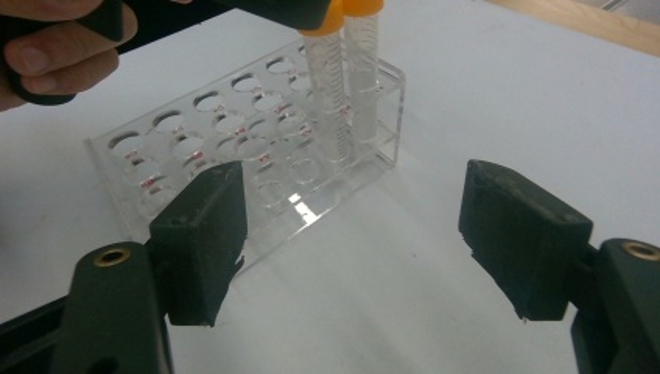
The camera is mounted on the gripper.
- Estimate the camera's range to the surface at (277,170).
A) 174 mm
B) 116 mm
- A
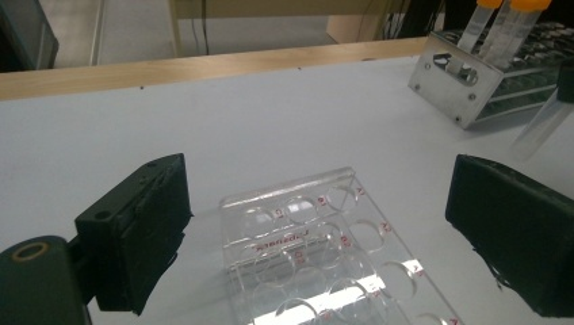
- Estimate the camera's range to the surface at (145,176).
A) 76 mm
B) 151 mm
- A
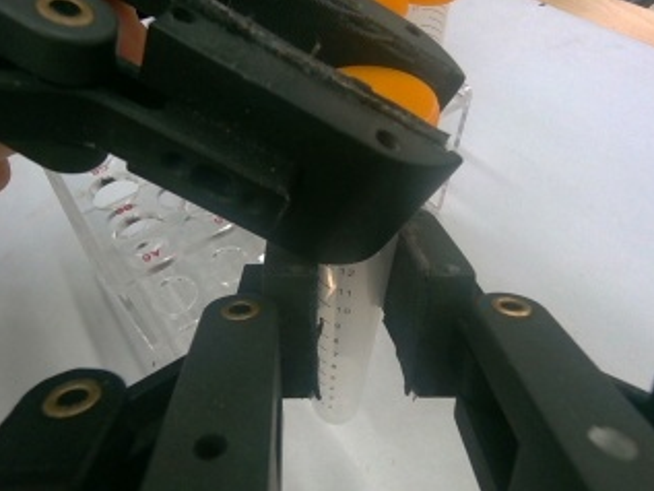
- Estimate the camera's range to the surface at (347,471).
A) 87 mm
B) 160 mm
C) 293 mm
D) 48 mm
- B
